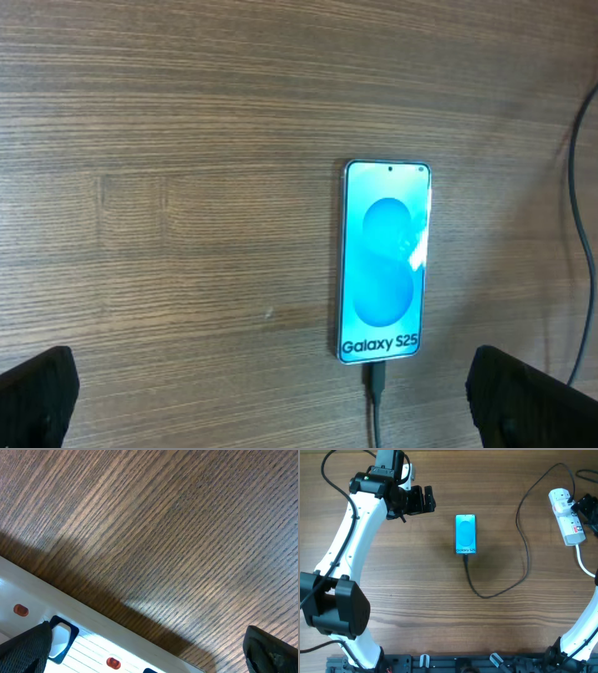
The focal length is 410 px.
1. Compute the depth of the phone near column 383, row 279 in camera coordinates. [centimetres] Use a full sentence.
The phone near column 383, row 279 appears at a camera distance of 29.9 centimeters.
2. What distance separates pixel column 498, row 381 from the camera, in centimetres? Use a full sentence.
Seen from the camera, pixel column 498, row 381 lies at a depth of 8.6 centimeters.
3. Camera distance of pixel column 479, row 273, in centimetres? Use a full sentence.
Seen from the camera, pixel column 479, row 273 lies at a depth of 34.4 centimeters.
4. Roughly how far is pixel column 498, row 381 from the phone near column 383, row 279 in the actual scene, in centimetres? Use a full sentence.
The 3D distance between pixel column 498, row 381 and the phone near column 383, row 279 comes to 21.4 centimeters.
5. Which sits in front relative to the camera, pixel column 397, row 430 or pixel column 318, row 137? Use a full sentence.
Looking at pixel column 397, row 430 and pixel column 318, row 137, the camera sits closer to pixel column 318, row 137.
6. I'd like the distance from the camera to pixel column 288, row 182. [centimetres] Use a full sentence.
The depth of pixel column 288, row 182 is 27.3 centimeters.
